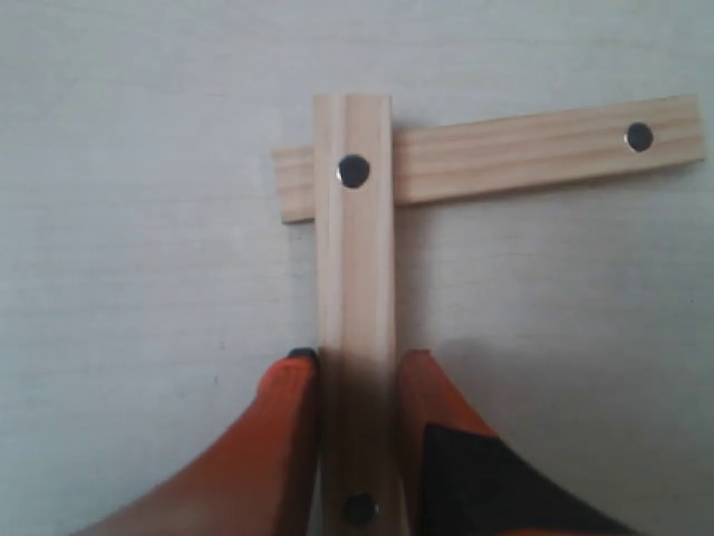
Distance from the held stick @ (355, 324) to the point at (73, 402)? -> 2.4 inches
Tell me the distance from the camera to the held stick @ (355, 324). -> 4.3 inches
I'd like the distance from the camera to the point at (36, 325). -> 4.5 inches
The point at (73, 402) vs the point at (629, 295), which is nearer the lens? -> The point at (73, 402)
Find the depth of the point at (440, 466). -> 2.9 inches
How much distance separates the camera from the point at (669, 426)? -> 5.6 inches
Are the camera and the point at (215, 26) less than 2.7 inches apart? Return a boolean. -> False
